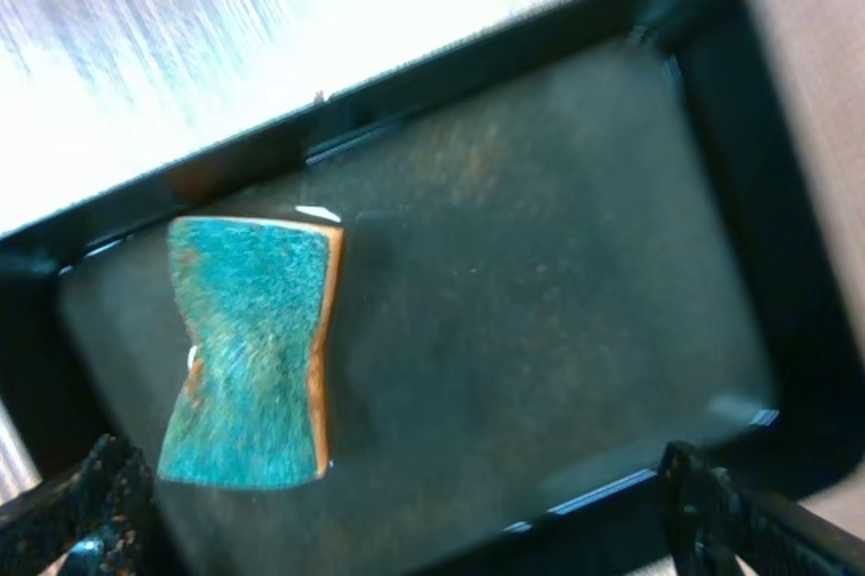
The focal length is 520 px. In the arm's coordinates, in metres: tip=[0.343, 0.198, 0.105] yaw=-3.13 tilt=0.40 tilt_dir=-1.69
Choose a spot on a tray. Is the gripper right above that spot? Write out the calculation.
Tray: pixel (588, 311)
Where the gripper would land: (384, 356)
Offset right in the image ~ 0.084 m
Offset up in the image ~ 0.019 m
Image right, in the arm's axes = (cos(yaw), sin(yaw)) = (cos(-3.13), sin(-3.13)) = (-1.000, -0.012)
Image up, in the arm's axes = (-sin(yaw), cos(yaw)) = (0.012, -1.000)
Move = offset right * image right + offset up * image up = 0.084 * (-1.000, -0.012) + 0.019 * (0.012, -1.000) = (-0.084, -0.020) m
Goal = tip + move = (0.343, 0.198) + (-0.084, -0.020) = (0.259, 0.178) m
Distance to move = sqrt((-0.084)**2 + (-0.020)**2) = 0.086 m
Lined up (within 0.02 m)? 0.086 >= 0.02, so no
